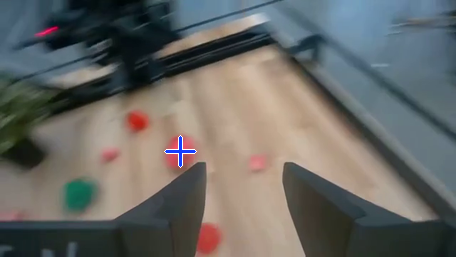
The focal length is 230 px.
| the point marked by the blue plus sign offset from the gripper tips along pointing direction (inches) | 9.9 |
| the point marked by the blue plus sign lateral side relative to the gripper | left |
